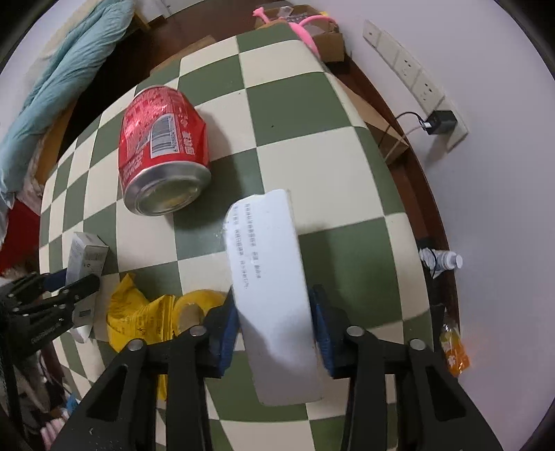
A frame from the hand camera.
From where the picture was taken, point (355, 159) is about 146 millimeters away.
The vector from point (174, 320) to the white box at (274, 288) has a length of 79 millimeters.
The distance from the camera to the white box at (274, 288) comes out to 92 millimeters.
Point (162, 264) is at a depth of 162 millimeters.
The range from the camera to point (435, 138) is 367 millimeters.
